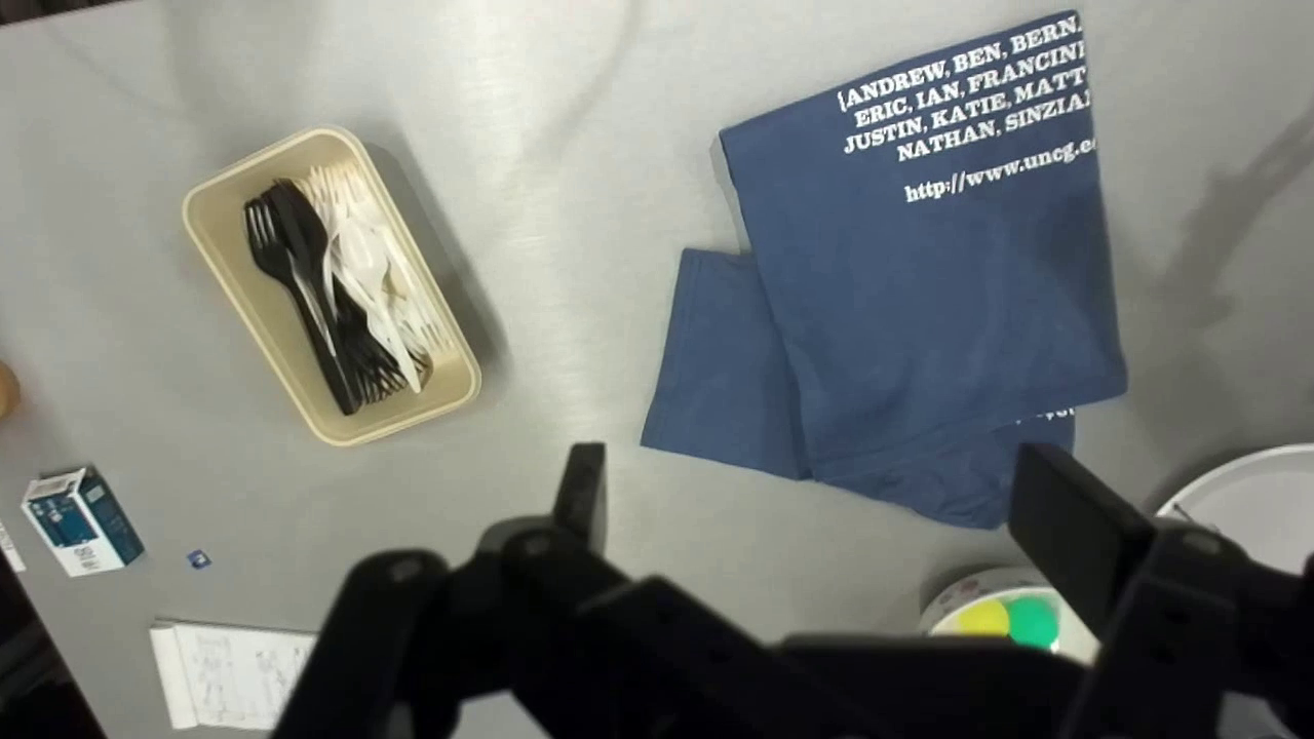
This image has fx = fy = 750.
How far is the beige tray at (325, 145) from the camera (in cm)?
53.4
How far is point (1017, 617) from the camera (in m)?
0.60
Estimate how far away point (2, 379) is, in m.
0.65
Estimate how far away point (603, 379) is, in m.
0.61
